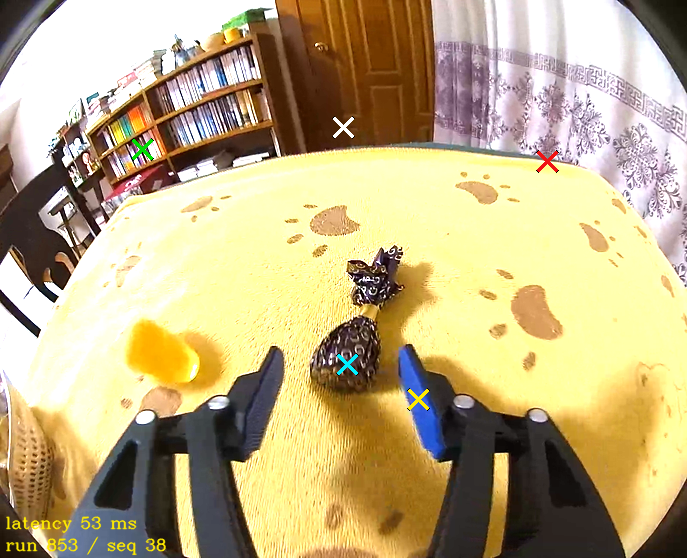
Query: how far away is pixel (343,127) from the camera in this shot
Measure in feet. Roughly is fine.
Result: Approximately 5 ft.
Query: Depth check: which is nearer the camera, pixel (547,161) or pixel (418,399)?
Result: Pixel (418,399).
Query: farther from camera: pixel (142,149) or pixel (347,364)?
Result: Pixel (142,149).
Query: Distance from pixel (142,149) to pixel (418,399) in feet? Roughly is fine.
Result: Approximately 7 ft.
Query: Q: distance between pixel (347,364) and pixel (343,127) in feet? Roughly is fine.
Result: Approximately 5 ft.
